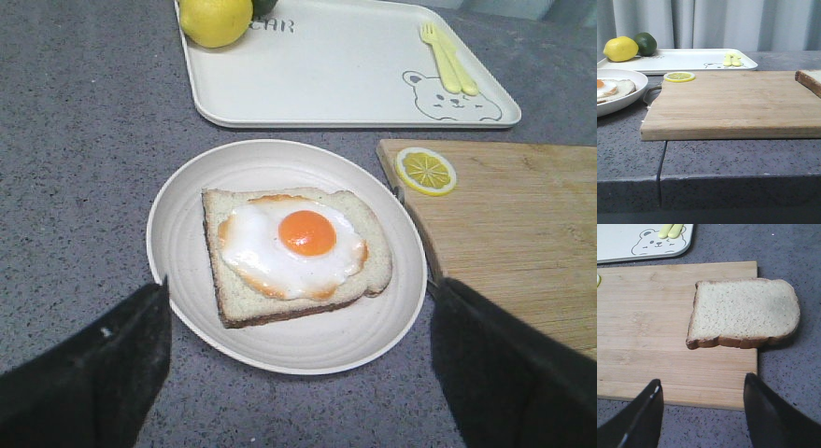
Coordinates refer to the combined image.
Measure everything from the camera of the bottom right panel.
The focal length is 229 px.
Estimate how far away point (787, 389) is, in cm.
25.9
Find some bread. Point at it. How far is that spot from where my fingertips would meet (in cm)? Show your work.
Where the fingertips would meet: pixel (706, 393), depth ≈ 11.7 cm
Bread: pixel (745, 313), depth ≈ 29.0 cm
Forward = object depth - fingertip depth = 29.0 - 11.7 = 17.3 cm
Right of the fingertips ≈ 5.3 cm
Down from the fingertips ≈ -5.4 cm
Total distance = √(forward² + right² + down²) = √(17.3² + 5.3² + (-5.4)²) = 18.9 cm
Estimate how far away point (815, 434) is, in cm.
6.4
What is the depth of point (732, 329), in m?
0.279
